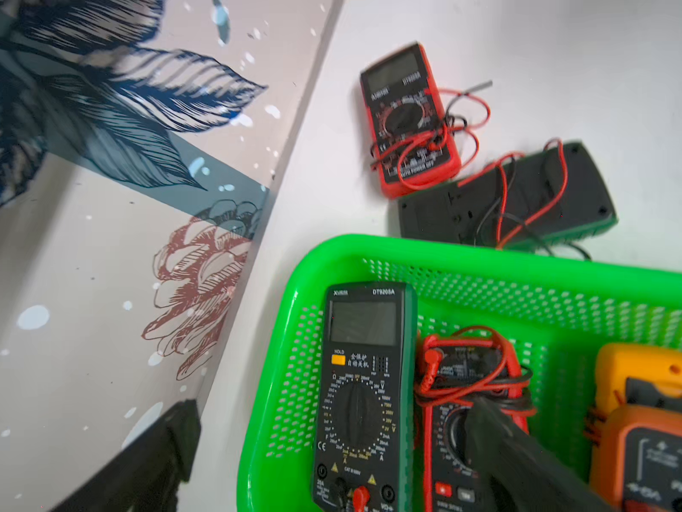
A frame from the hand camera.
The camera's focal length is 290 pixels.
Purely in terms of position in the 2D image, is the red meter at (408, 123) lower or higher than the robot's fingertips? In the 2D image, the red meter at (408, 123) appears higher than the robot's fingertips.
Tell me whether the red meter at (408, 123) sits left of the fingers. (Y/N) N
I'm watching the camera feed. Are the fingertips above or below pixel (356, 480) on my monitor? The fingertips appear above pixel (356, 480) in the photo.
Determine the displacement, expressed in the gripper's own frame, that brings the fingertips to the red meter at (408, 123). Using the gripper's own axes, the move from the fingertips to the red meter at (408, 123) is 0.09 m right, 0.06 m up and 0.29 m forward.
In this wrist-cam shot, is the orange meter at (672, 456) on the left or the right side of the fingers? Right for the orange meter at (672, 456).
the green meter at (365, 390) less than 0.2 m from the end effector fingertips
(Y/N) Y
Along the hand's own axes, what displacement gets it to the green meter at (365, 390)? Go 0.03 m right, 0.11 m down and 0.10 m forward.
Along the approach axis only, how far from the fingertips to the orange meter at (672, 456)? The orange meter at (672, 456): 0.02 m.
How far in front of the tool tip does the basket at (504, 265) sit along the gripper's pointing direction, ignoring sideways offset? Still 0.11 m.
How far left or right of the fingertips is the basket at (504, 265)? My estimate is 0.12 m right.
